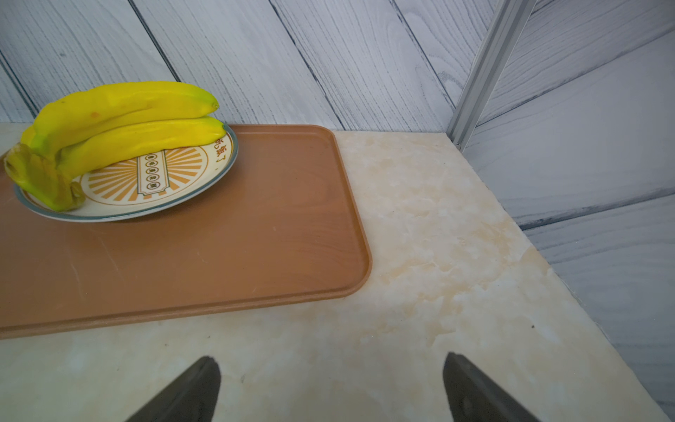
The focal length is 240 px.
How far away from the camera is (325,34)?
323 millimetres

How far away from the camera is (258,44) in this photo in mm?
322

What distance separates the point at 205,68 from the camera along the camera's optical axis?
33.0cm

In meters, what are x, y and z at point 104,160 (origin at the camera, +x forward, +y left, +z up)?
(0.249, 0.241, 0.063)

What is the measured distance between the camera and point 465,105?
38.4 cm

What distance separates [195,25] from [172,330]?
0.341 m

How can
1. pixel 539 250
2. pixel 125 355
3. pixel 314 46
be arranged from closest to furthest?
pixel 125 355 < pixel 539 250 < pixel 314 46

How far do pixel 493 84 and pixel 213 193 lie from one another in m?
0.416

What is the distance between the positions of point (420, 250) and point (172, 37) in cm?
39.5

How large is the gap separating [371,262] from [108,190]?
0.860ft

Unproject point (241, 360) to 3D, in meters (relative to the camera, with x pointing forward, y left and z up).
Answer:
(0.162, 0.063, -0.087)

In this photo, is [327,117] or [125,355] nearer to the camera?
[125,355]

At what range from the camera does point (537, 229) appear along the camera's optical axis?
300 millimetres

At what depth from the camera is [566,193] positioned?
27.9cm

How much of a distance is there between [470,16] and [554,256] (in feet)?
1.035

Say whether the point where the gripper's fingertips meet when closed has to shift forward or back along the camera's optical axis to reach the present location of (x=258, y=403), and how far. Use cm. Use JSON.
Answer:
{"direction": "forward", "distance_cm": 5.3}

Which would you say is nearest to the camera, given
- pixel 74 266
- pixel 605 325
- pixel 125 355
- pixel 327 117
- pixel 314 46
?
pixel 125 355

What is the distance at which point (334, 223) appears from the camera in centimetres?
24.6

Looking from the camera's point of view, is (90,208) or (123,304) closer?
(123,304)

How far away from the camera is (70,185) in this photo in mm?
220

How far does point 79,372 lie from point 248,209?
0.525 ft

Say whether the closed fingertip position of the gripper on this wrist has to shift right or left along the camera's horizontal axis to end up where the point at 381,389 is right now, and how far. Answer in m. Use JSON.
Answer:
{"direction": "right", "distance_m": 0.032}

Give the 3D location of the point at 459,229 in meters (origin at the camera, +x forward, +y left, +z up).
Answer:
(0.263, -0.141, -0.005)

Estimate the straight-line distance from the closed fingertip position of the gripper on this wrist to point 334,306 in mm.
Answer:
98

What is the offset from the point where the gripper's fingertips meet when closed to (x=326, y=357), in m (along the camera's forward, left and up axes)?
(0.073, 0.005, -0.037)

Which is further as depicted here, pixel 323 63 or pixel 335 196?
pixel 323 63

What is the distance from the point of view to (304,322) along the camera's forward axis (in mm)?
182
